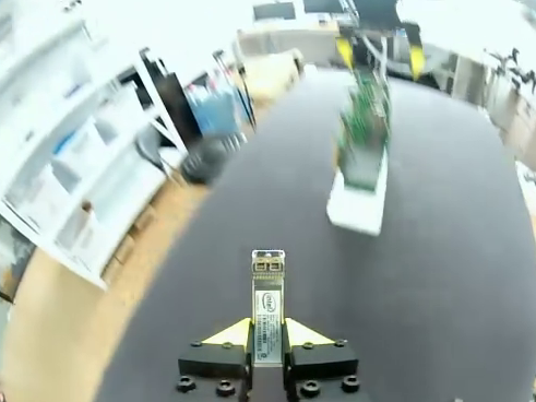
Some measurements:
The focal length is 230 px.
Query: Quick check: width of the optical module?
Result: 1.6 centimetres.
